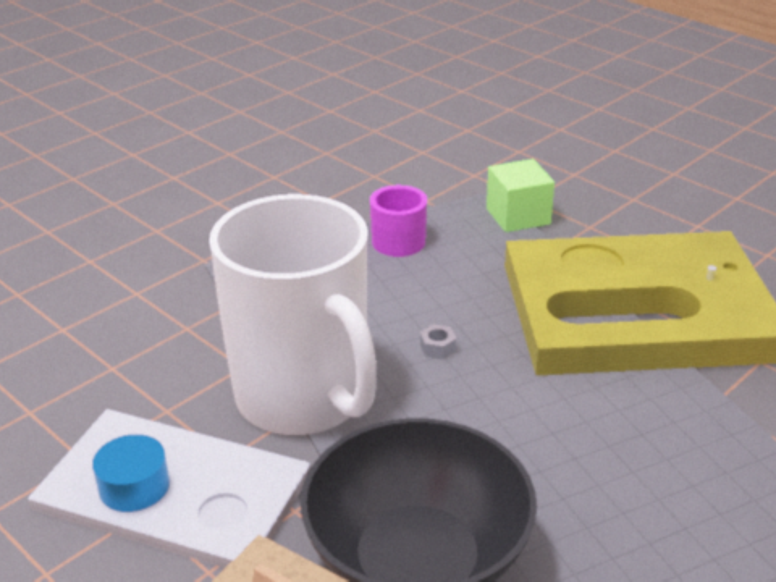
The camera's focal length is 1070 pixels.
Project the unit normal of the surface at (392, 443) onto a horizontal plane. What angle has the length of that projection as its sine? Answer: 69 deg.
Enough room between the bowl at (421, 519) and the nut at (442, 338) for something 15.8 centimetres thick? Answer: No.
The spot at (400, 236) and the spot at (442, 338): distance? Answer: 9.8 centimetres.
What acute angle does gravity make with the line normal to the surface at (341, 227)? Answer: 90 deg.
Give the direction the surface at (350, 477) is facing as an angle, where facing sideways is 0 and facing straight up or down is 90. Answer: 30 deg.
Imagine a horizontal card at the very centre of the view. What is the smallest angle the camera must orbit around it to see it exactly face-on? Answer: 55 deg.
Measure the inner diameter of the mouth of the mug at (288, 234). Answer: 7.4 centimetres.
